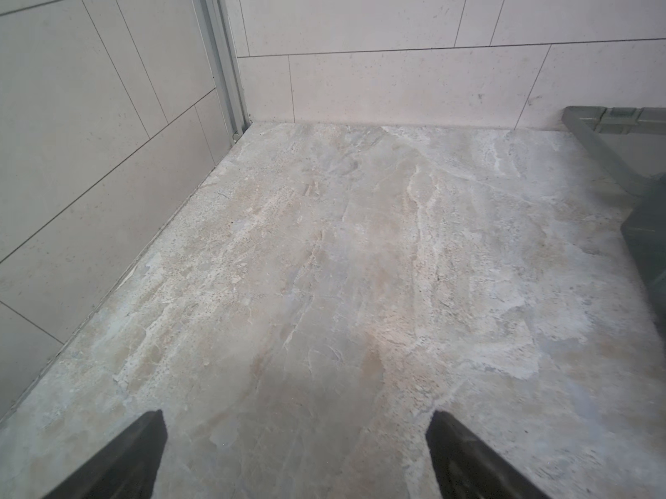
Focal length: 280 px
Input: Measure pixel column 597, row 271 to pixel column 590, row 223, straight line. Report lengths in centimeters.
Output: approx. 5 cm
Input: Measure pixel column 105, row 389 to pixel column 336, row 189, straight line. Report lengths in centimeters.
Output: approx. 26 cm
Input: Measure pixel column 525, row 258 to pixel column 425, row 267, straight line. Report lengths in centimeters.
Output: approx. 8 cm
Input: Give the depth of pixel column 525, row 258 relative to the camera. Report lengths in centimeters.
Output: approx. 24 cm
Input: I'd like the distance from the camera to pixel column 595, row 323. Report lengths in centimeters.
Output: approx. 21 cm
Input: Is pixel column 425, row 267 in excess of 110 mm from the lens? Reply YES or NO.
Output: YES
